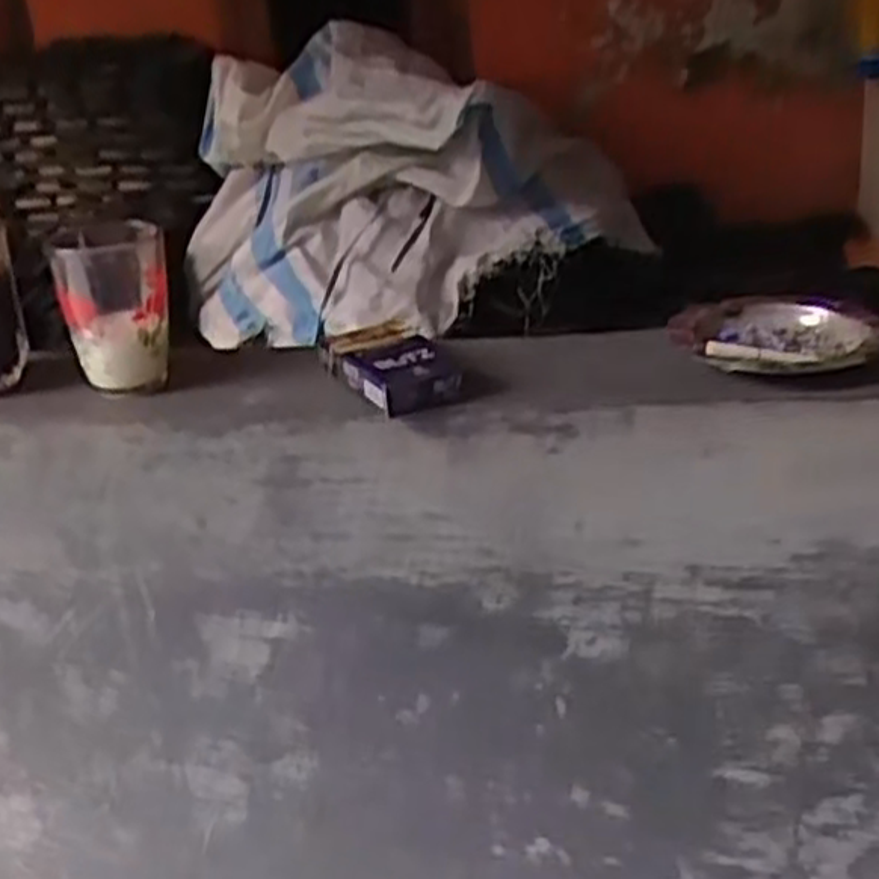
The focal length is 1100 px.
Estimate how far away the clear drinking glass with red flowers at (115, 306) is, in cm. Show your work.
Edges: (110, 221), (110, 393)
Physical size: about 10.3 cm
Apparent size = 393 - 221 = 172 px
Distance from the camera = focal length * physical size / apparent size = 1100 * 10.3 / 172 = 65.9 cm
